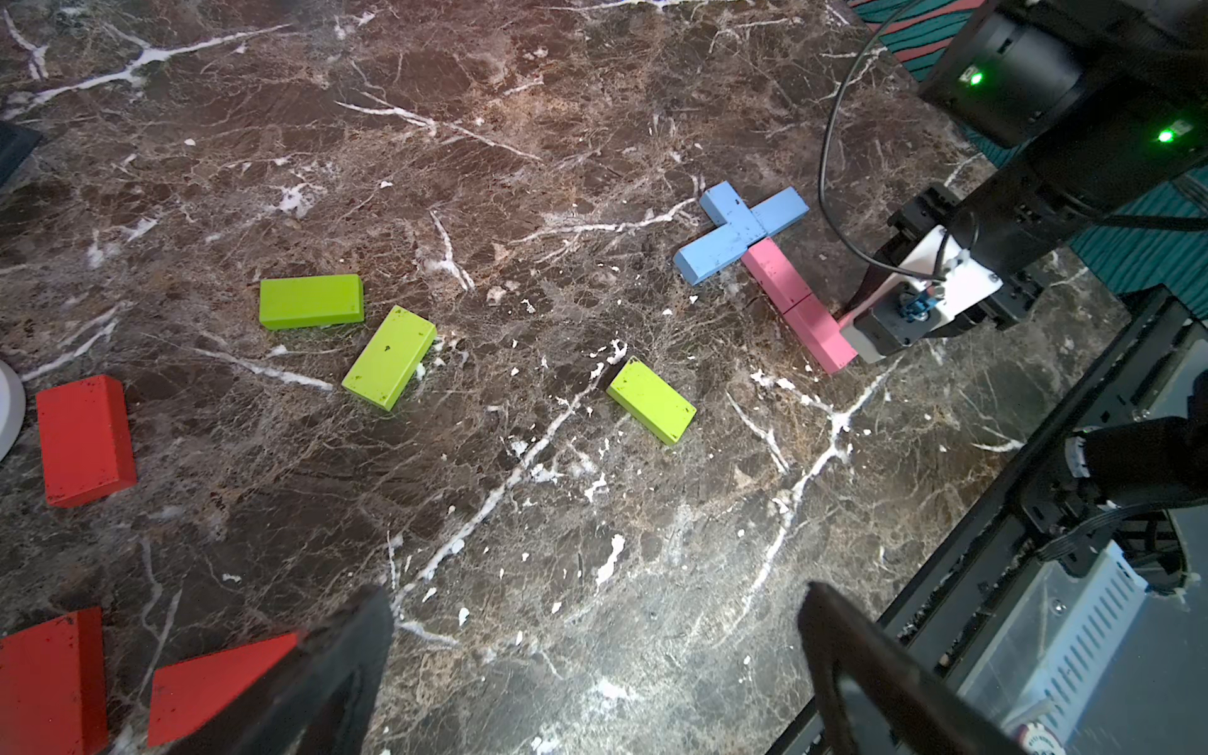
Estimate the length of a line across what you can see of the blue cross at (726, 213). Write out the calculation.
Real size ~ 6.1 cm
Edges: (710, 188), (749, 247)
Size in pixels = sqrt((749 - 710)**2 + (247 - 188)**2) = 71 px
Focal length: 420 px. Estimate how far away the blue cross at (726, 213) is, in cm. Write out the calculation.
Distance = focal length * real size / size in pixels = 420 * 6.1 / 71 = 36.1 cm
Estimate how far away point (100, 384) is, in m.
0.24
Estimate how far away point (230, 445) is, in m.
0.25
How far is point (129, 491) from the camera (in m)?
0.24
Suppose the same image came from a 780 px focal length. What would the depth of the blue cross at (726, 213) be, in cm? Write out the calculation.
Distance = focal length * real size / size in pixels = 780 * 6.1 / 71 = 67.0 cm
